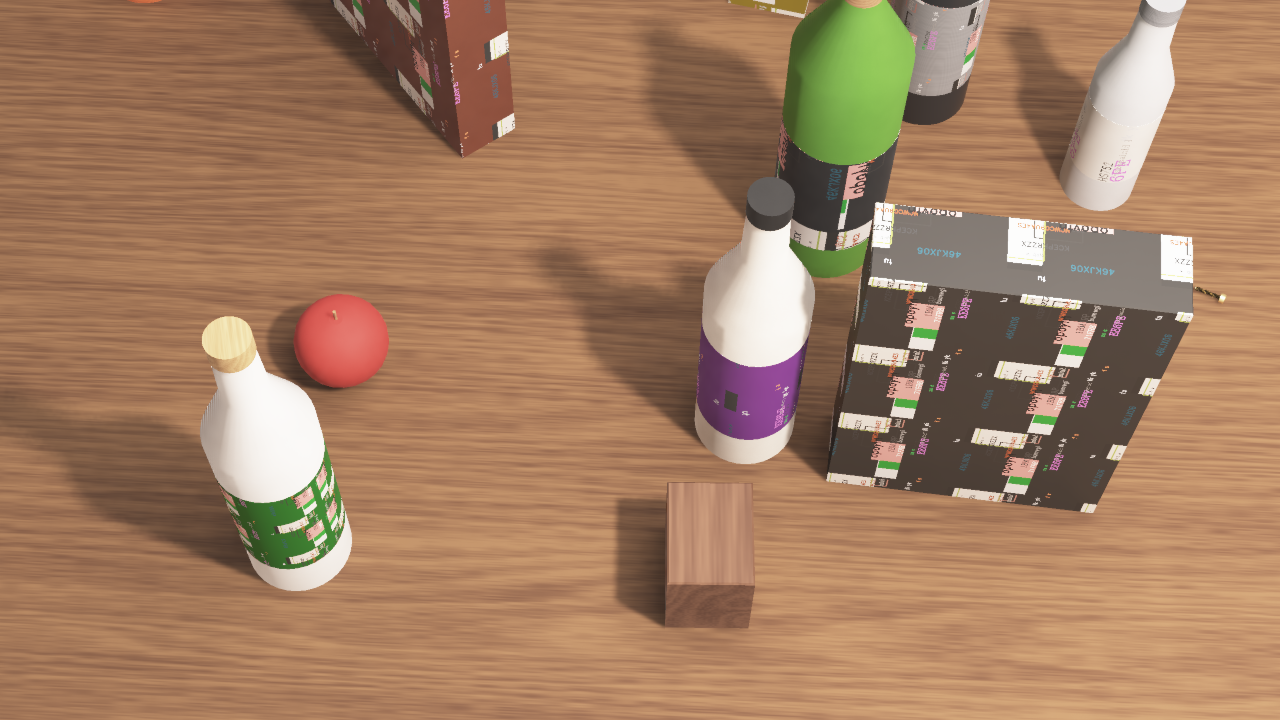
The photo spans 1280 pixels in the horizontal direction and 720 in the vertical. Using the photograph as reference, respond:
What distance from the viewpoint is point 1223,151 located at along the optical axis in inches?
62.51

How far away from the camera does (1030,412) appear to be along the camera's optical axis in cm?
130.2

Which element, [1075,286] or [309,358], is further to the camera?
[309,358]

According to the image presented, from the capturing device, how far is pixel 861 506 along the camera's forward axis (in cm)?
142.4

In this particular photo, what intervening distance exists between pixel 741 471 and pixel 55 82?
26.70 inches

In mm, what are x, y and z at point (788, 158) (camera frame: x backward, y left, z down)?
(-1420, -111, -150)

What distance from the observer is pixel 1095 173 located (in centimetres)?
151.7

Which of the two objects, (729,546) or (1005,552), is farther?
(1005,552)

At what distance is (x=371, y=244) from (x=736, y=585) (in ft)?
1.45

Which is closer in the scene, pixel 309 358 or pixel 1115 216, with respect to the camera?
pixel 309 358

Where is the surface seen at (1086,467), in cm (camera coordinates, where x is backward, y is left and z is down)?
(-136.1, -31.9, 7.7)

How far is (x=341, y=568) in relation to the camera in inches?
54.90

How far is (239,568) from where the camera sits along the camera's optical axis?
1394 millimetres

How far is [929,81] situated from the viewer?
154.7 centimetres

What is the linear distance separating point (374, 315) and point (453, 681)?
0.932 feet

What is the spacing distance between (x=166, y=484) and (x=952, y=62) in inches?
27.50

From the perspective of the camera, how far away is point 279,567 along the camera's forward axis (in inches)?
53.12
